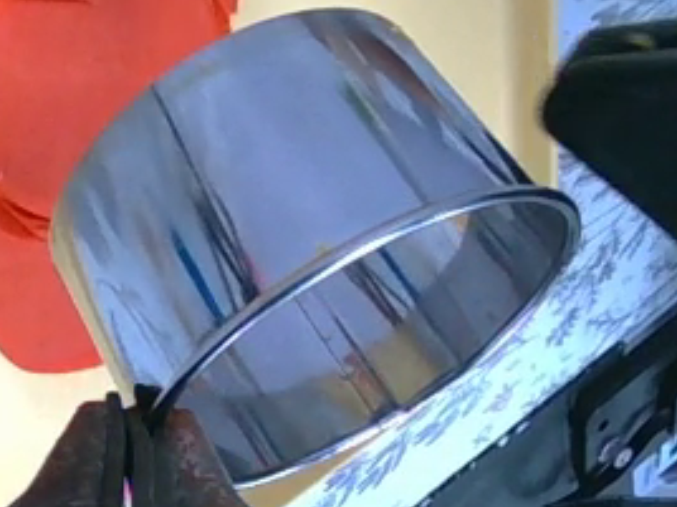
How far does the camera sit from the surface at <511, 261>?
15.7 centimeters
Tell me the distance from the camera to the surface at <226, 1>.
24.4 centimeters
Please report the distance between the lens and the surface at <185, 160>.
13.6 centimeters
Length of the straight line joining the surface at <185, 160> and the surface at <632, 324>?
35.7 centimeters
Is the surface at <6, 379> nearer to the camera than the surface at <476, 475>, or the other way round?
the surface at <6, 379>
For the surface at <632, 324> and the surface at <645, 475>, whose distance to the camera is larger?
the surface at <645, 475>
